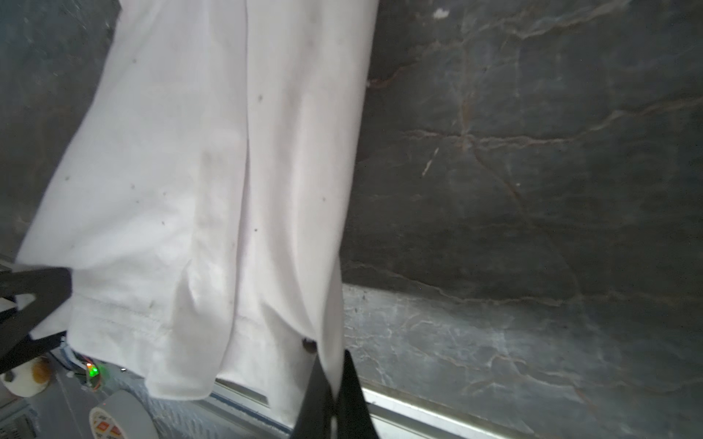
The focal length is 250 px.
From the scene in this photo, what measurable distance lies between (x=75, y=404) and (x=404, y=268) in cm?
56.3

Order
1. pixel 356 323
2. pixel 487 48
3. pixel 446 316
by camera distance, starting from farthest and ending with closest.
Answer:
1. pixel 356 323
2. pixel 446 316
3. pixel 487 48

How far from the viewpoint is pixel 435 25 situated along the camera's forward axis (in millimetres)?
111

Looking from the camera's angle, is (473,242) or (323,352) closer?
(323,352)

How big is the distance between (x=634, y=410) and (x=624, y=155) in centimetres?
10.6

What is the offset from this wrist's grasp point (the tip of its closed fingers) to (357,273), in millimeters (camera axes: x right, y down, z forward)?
(9, -20, 55)

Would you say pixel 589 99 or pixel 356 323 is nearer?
pixel 589 99

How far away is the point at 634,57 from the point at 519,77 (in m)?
0.035

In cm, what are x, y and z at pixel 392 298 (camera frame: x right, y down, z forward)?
(3.0, 4.3, 14.5)

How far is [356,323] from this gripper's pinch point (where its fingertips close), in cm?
6.3

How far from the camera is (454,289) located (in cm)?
13.0

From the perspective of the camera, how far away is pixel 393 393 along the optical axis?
6.17 inches

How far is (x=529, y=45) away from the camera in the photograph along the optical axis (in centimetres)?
10.0

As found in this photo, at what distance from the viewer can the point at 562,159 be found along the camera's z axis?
0.337 feet

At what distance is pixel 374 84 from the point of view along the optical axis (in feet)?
0.410

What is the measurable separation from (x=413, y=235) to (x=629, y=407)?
0.117 meters

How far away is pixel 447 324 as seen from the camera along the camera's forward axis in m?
0.135

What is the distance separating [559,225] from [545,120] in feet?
0.140

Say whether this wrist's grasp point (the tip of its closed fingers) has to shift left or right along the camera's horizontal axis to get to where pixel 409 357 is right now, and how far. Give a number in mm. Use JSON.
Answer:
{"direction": "right", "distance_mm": 40}

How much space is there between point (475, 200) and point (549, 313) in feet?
0.197

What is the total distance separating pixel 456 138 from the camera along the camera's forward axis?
0.381 ft

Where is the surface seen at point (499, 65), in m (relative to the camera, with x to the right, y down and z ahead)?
(0.067, -0.061, 0.105)

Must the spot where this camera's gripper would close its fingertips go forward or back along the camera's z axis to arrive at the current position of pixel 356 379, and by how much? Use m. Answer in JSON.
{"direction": "back", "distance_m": 0.019}

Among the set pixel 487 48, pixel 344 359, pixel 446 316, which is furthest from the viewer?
pixel 446 316

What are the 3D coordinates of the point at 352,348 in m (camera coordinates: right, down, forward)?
(0.007, 0.079, 0.162)

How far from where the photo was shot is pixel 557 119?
0.101 metres
